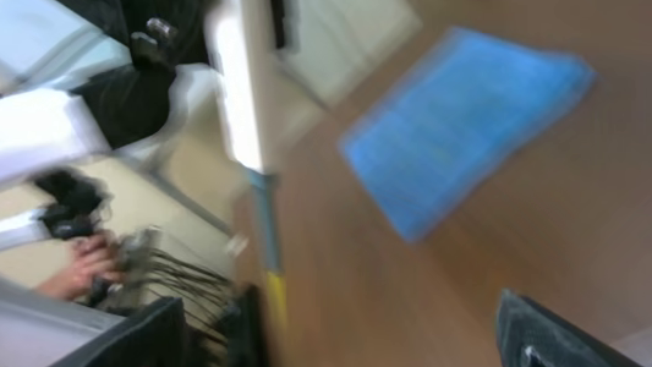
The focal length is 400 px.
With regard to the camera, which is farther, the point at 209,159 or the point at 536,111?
the point at 209,159

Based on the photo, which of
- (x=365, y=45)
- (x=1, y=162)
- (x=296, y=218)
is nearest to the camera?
(x=1, y=162)

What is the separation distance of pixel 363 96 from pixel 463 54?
0.221 metres

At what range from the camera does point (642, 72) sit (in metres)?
0.412

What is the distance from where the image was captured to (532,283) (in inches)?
14.48

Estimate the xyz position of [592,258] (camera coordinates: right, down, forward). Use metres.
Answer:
(0.235, 0.066, 0.343)

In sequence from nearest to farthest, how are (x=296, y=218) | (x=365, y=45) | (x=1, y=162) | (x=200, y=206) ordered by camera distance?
1. (x=1, y=162)
2. (x=296, y=218)
3. (x=365, y=45)
4. (x=200, y=206)

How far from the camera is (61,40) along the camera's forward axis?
1.322 meters

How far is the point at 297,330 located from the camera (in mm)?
549

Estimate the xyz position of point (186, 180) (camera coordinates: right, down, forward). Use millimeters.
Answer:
(-576, -13, 1686)

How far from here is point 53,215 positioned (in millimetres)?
653

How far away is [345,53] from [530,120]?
1.228 meters

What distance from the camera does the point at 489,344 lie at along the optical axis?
363 millimetres

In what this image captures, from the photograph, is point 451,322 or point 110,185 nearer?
point 451,322

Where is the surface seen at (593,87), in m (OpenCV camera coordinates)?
(0.309, -0.111, 0.445)

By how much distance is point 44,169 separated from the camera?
1.049 feet

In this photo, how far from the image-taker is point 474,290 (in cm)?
40.4

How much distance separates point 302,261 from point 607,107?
0.453 m

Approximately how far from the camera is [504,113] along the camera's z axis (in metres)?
0.513

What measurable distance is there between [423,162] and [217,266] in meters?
1.538

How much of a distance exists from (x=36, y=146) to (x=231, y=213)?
2.068 ft

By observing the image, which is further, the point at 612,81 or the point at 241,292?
the point at 241,292

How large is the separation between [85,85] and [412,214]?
15.13 inches
